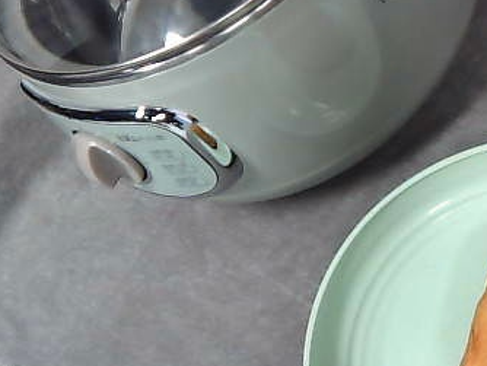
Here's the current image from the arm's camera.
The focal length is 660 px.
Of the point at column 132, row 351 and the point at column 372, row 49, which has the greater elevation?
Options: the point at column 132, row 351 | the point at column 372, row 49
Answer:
the point at column 372, row 49
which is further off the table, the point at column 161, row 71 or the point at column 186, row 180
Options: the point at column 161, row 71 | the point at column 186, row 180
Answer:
the point at column 161, row 71
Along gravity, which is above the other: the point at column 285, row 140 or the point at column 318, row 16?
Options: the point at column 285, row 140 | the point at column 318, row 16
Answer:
the point at column 318, row 16
